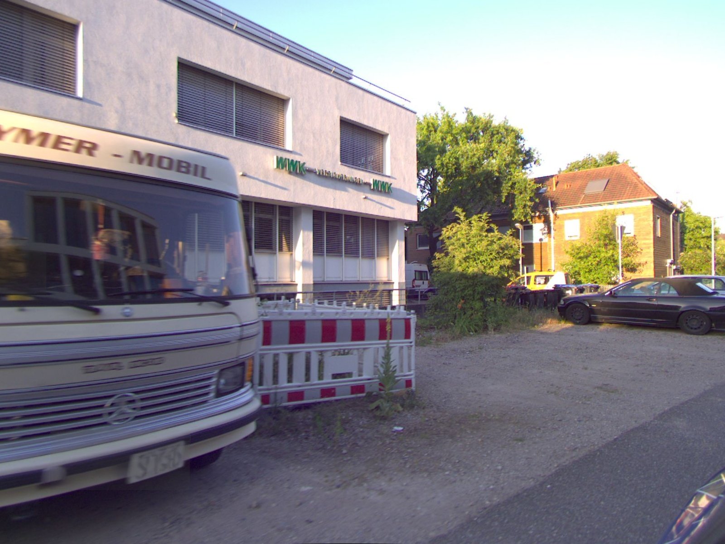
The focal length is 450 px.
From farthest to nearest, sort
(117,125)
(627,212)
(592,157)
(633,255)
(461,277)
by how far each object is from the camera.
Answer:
(592,157) > (627,212) > (633,255) > (461,277) > (117,125)

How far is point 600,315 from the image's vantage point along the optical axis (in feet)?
41.9

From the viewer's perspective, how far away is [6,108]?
8.10 ft

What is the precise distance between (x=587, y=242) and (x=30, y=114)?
28.6 meters

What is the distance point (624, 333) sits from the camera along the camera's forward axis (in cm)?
1095

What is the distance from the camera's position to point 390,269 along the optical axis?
790 inches

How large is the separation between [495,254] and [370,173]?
24.1 feet

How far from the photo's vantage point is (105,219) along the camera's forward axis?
4.11 m

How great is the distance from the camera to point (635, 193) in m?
28.4

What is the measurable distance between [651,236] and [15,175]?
105 ft

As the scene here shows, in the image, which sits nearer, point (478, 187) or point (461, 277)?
point (461, 277)

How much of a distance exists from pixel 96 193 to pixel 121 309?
840mm

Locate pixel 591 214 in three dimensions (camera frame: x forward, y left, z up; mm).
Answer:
(30065, -15057, 3664)

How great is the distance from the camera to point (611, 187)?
1183 inches

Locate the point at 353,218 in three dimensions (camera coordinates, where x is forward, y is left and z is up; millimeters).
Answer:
(18295, 381, 2110)

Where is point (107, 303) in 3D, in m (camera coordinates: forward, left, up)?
(2.44, 1.40, -0.17)

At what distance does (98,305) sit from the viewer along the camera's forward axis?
2.35m

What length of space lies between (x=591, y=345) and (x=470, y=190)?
19.7m

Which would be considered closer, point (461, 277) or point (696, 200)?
point (461, 277)

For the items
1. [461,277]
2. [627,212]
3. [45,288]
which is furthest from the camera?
[627,212]

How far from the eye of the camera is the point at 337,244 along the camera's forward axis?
57.9ft

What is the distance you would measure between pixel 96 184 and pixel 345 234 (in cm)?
1525

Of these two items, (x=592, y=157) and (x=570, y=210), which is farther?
(x=592, y=157)
